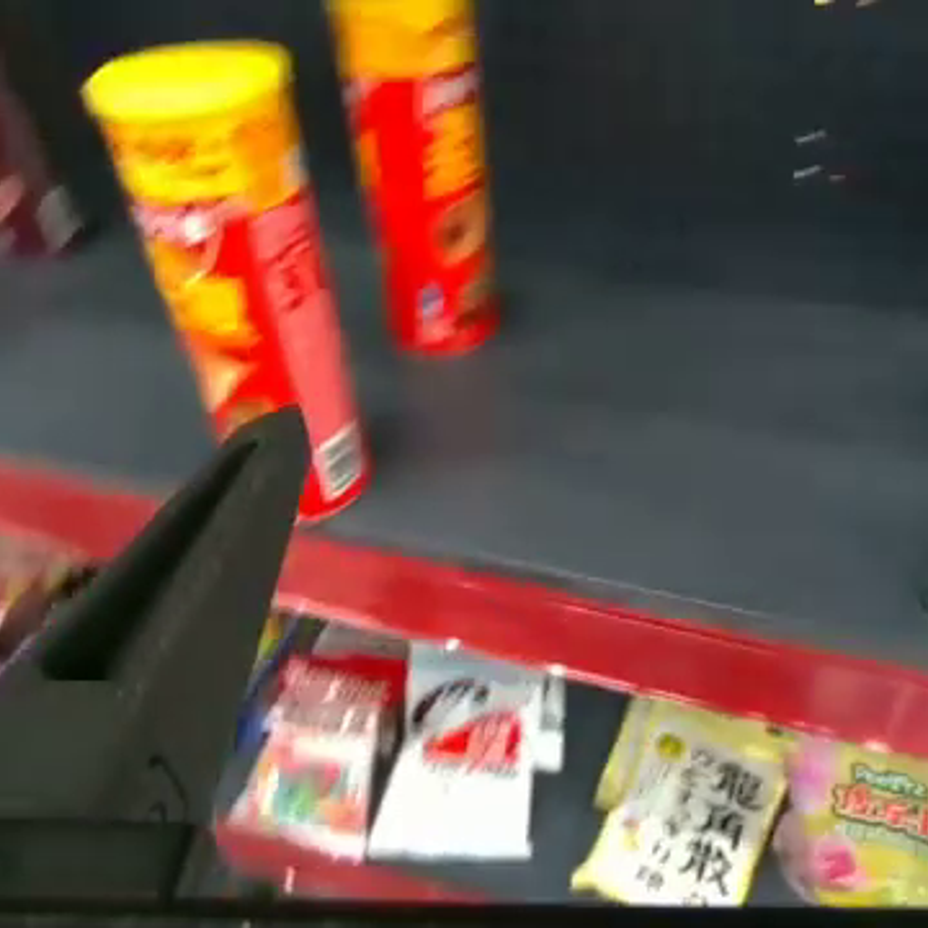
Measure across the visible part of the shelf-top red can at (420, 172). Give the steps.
Real span: about 6.9 cm
Endpoints: (361, 182), (483, 162)
Span in the image = sqrt((483 - 361)^2 + (182 - 162)^2) = 124 px
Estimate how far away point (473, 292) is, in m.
0.517
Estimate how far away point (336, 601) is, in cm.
42.1
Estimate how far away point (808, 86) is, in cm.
51.6
